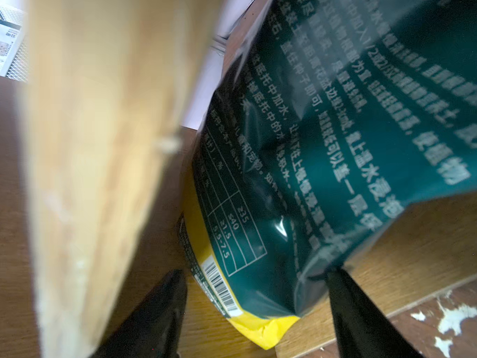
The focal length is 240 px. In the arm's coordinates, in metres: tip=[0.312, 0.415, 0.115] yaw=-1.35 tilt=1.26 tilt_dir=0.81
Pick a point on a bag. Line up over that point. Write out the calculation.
Bag: at (402, 89)
Going straight down, the gripper lands at: (287, 281)
Error right in the image: about 0.065 m
Error up in the image: about 0.052 m
Image right, in the arm's axes = (cos(yaw), sin(yaw)) = (cos(-1.35), sin(-1.35)) = (0.219, -0.976)
Image up, in the arm's axes = (-sin(yaw), cos(yaw)) = (0.976, 0.219)
Move = error right * image right + error up * image up = 0.065 * (0.219, -0.976) + 0.052 * (0.976, 0.219) = (0.065, -0.052) m
Goal = tip + move = (0.312, 0.415) + (0.065, -0.052) = (0.377, 0.363) m
Distance to move = sqrt(0.065^2 + (-0.052)^2) = 0.083 m
Already lined up (within 0.02 m)? 0.083 >= 0.02, so no
